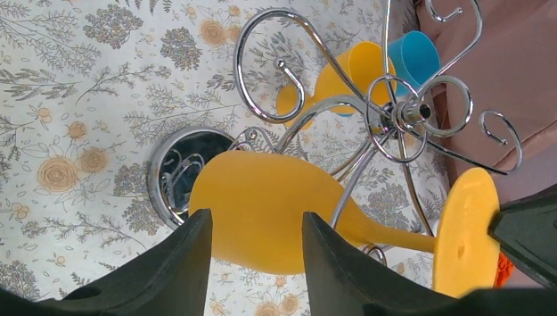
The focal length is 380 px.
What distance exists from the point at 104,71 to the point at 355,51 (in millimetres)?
313

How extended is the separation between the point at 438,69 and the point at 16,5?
0.547 m

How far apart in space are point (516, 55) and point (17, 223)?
698 millimetres

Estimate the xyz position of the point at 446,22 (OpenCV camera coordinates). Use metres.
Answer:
(0.320, -0.258, 0.749)

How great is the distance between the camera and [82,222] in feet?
1.372

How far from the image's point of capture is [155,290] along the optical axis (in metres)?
0.074

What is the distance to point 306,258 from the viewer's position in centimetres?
13.5

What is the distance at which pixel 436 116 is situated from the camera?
0.827 m

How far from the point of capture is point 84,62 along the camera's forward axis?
45.0 centimetres

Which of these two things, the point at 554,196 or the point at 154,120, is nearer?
the point at 554,196

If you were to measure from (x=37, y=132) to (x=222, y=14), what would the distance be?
30.6 centimetres

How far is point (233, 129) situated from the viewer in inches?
21.67

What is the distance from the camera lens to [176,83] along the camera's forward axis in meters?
0.512

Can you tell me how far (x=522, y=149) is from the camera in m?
0.594

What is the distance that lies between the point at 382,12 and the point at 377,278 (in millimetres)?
803

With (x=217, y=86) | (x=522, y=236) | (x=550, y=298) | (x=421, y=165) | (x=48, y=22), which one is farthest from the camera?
(x=421, y=165)

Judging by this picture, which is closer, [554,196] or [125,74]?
[554,196]

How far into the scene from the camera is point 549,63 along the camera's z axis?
54.3 centimetres

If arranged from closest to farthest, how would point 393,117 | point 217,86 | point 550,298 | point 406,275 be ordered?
point 550,298 < point 393,117 < point 217,86 < point 406,275

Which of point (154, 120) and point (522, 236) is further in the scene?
point (154, 120)

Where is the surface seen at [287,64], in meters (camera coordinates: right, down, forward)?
(0.014, -0.150, 0.626)

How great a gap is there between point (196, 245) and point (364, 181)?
1.956ft

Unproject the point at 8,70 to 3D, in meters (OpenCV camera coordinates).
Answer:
(-0.294, -0.096, 0.404)
